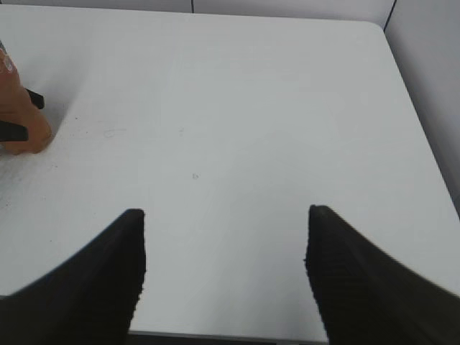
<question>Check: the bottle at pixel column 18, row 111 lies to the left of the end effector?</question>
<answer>Yes</answer>
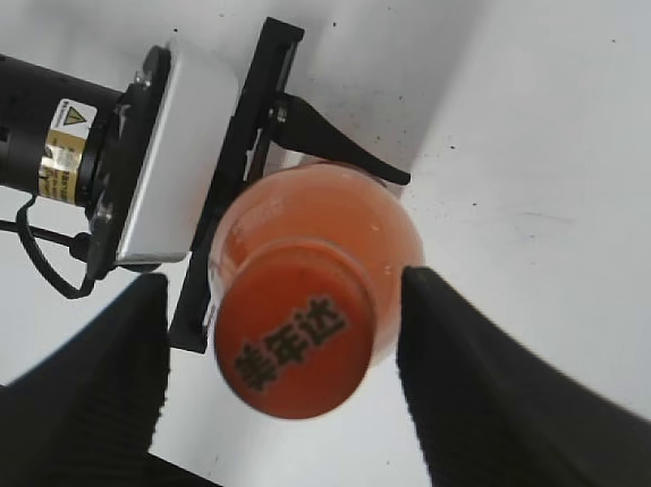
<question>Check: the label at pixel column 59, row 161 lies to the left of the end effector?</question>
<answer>Yes</answer>
